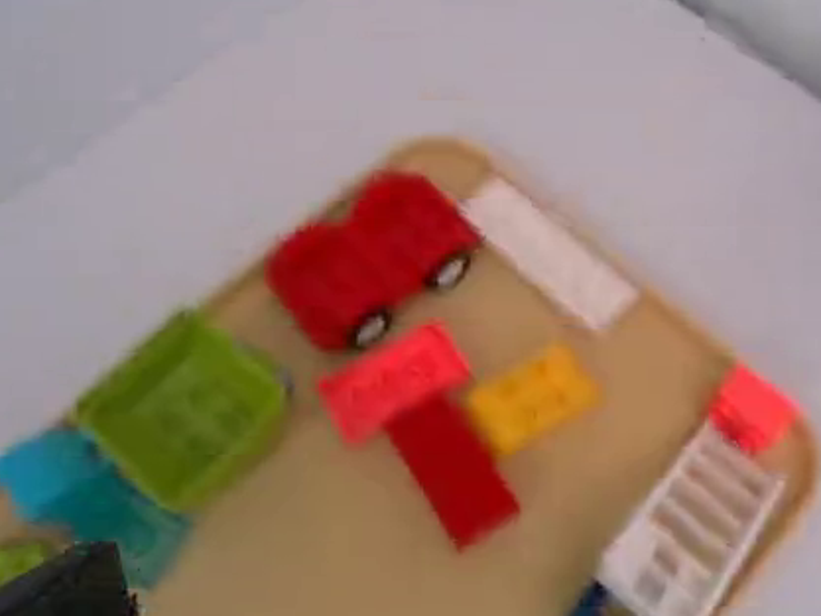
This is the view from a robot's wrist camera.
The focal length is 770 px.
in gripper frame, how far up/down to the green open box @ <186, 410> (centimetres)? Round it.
down: 12
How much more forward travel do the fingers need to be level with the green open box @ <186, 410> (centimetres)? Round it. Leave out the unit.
21
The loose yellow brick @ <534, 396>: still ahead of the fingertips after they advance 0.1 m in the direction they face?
Yes.
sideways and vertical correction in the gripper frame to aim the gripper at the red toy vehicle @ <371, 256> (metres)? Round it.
left: 0.06, down: 0.07
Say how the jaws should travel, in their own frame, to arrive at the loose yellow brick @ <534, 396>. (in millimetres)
right: 14, down: 120, forward: 221
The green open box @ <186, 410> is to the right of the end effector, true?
No.
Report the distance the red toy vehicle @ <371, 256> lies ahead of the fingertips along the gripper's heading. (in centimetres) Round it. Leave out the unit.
27
